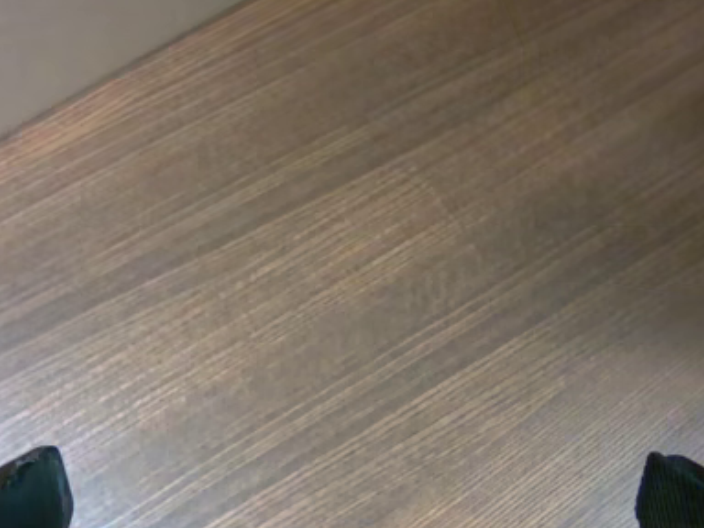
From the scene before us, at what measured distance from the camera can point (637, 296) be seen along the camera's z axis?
1.050ft

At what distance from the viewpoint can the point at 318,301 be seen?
0.319 metres

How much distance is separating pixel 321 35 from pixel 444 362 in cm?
20.7

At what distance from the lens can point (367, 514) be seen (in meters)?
0.292

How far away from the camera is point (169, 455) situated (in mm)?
299

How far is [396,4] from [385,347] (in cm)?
21.2

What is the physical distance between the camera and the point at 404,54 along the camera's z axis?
0.357m

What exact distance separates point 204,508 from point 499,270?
0.195 m

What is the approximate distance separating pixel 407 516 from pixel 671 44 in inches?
12.56

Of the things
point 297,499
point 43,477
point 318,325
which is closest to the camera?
point 43,477

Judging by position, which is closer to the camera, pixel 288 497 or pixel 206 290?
pixel 288 497

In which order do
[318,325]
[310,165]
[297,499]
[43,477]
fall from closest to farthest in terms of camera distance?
[43,477] < [297,499] < [318,325] < [310,165]

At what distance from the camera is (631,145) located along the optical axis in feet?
1.125

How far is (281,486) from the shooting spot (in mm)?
296

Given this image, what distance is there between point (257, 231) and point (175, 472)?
130 millimetres

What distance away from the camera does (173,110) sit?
1.139 feet

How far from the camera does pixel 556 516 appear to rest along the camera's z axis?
0.292m

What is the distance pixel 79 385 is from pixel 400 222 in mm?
188

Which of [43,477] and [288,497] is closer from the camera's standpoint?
[43,477]

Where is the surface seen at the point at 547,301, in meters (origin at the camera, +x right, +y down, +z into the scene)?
(0.106, 0.020, 0.319)

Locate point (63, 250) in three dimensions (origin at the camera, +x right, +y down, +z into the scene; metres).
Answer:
(-0.156, -0.008, 0.326)

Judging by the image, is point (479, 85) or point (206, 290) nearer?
point (206, 290)

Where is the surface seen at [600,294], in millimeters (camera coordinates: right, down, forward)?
(136, 16, 320)
